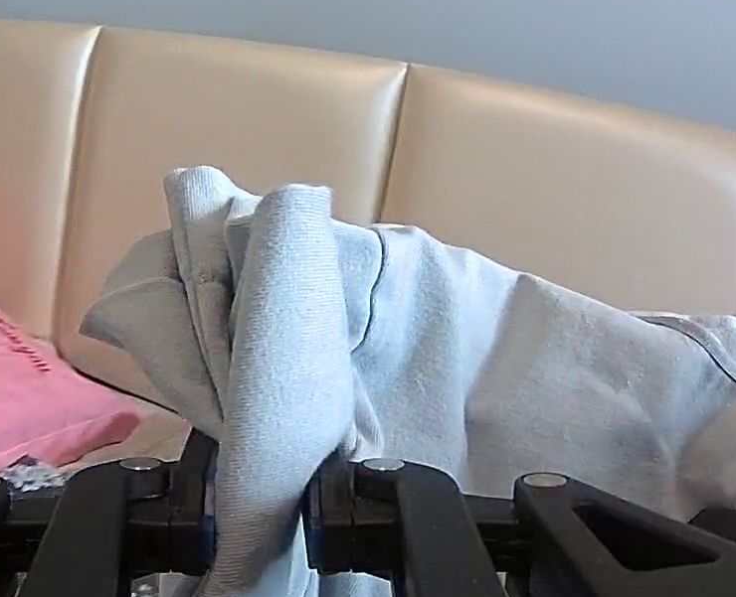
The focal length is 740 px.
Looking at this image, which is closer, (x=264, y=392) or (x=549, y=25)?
(x=264, y=392)

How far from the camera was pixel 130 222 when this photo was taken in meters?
1.02

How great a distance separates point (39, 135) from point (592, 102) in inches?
31.49

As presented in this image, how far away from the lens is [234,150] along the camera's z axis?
3.122 ft

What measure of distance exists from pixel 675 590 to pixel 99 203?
1066mm

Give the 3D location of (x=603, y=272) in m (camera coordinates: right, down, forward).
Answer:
(0.274, -0.027, 0.833)

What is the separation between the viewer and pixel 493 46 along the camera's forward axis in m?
0.92

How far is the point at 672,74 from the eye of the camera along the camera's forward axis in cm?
85.5

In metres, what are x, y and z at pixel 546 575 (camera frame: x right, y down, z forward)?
(0.022, 0.033, 0.083)

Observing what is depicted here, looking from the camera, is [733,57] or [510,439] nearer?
[510,439]

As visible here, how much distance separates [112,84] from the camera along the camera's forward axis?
997 millimetres

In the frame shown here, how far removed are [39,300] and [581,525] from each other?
1140 mm

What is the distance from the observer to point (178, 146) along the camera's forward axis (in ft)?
3.20

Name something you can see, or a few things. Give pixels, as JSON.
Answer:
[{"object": "padded cream headboard", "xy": [243, 158]}]

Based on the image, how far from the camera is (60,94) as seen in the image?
3.356 feet

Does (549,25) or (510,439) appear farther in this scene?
(549,25)

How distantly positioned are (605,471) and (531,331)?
0.04 m

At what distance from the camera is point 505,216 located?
0.86 m
